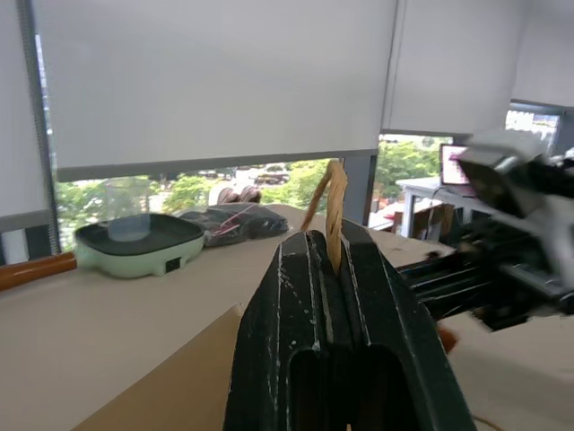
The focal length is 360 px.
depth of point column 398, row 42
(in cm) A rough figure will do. 122
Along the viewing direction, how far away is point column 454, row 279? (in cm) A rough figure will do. 18
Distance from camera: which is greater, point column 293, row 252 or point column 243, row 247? point column 243, row 247
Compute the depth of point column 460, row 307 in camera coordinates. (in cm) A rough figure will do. 18
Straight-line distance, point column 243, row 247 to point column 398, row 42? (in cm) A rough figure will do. 97
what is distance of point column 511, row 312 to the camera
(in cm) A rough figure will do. 18
